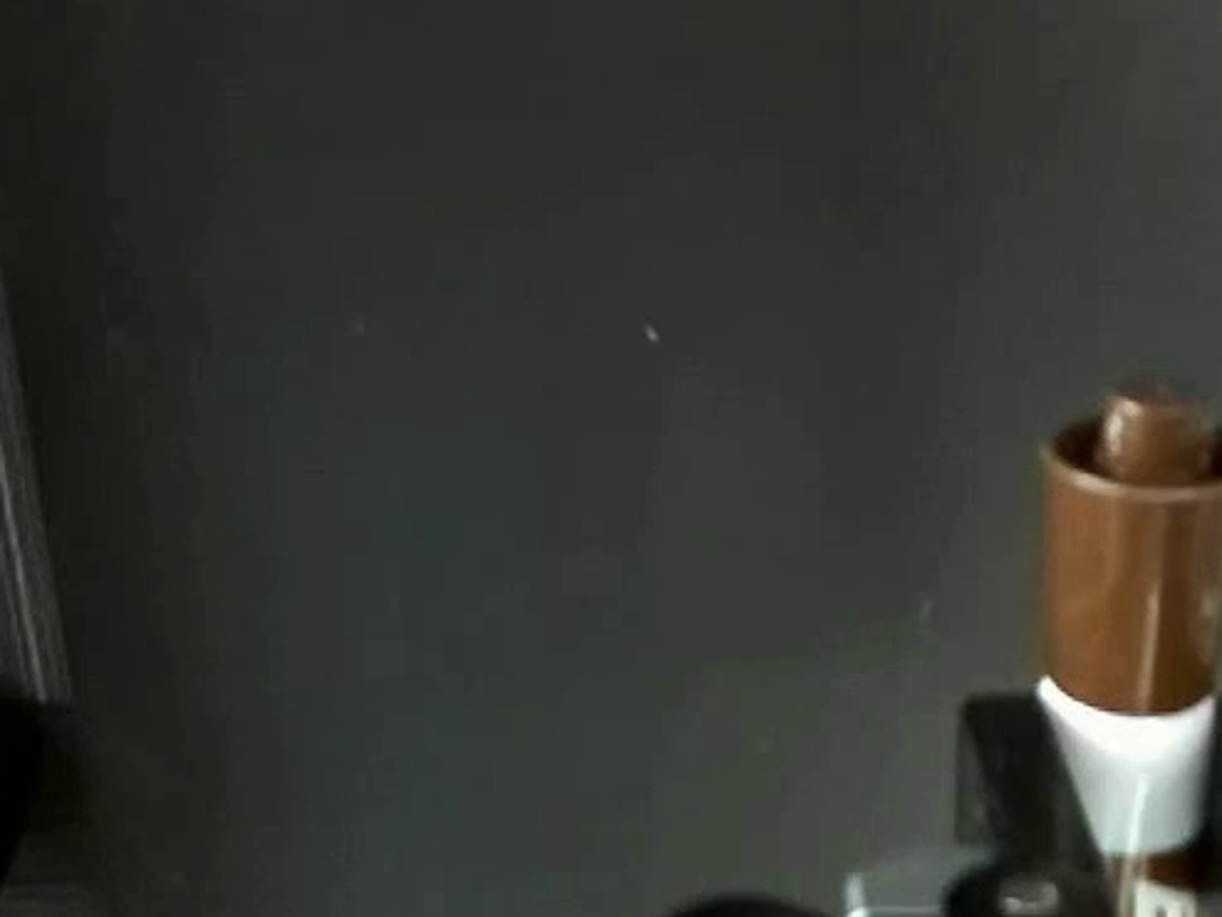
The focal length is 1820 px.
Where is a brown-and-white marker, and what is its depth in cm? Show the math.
Position in the image: (1148, 469)
Endpoints: (1037, 691), (1214, 712)
Size in the image = √((1214 - 1037)² + (712 - 691)²) = 178 px
True size ≈ 1.6 cm
Distance from the camera = focal length · true size / size in the image = 1820 · 1.6 / 178 = 16.4 cm
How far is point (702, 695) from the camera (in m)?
0.270
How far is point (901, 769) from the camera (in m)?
0.277
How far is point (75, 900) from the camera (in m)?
0.287
